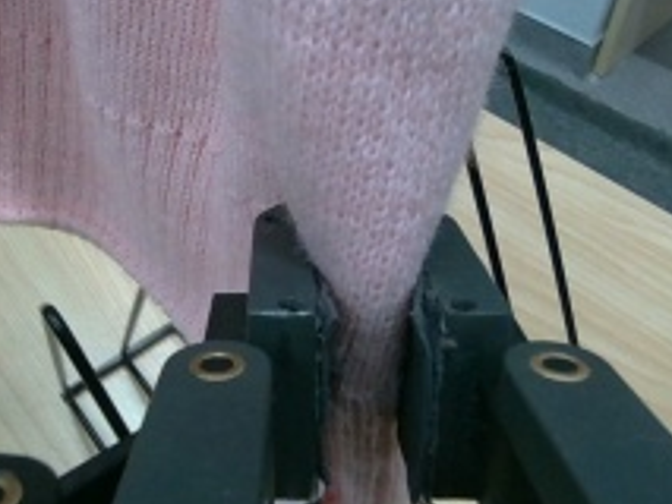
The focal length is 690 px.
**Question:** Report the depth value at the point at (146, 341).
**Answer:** 34.4 centimeters

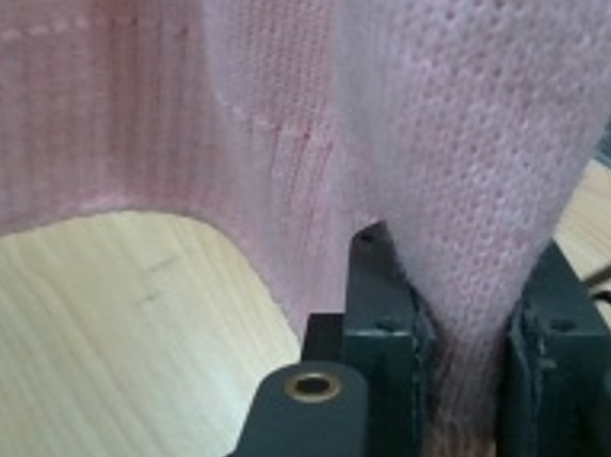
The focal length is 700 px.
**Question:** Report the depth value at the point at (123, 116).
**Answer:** 17.2 centimeters

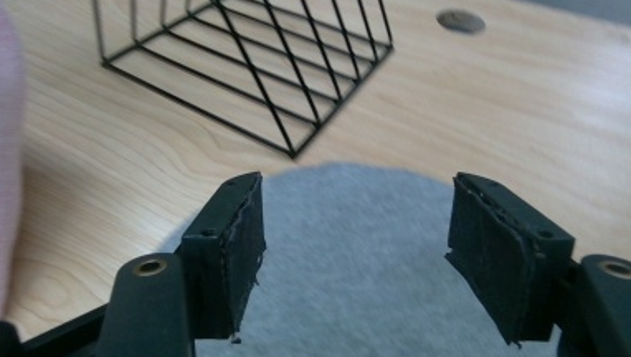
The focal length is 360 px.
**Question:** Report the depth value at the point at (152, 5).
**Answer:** 36.1 centimeters

